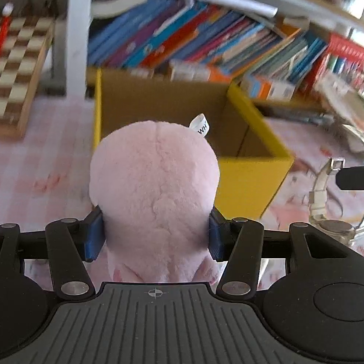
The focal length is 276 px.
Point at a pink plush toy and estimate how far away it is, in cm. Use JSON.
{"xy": [154, 193], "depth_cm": 11.8}
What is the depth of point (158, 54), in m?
0.617
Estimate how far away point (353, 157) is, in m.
0.575
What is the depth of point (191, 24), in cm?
58.5
